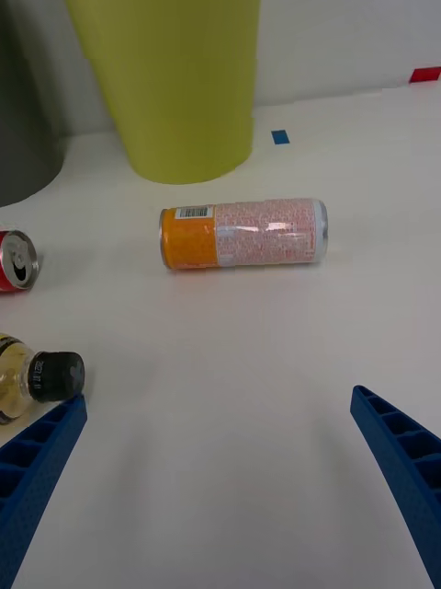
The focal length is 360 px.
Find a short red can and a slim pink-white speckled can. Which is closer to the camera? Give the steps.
Short red can: pixel (16, 259), depth ≈ 31.5 cm
Slim pink-white speckled can: pixel (244, 234), depth ≈ 28.3 cm
Depths: 28.3 < 31.5
Closer to the camera: slim pink-white speckled can
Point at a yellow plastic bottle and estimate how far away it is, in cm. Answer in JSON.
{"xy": [14, 381], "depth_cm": 21.6}
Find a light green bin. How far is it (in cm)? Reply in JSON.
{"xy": [170, 83], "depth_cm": 33.4}
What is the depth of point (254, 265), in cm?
32.2
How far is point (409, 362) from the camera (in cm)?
24.6
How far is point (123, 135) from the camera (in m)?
0.407
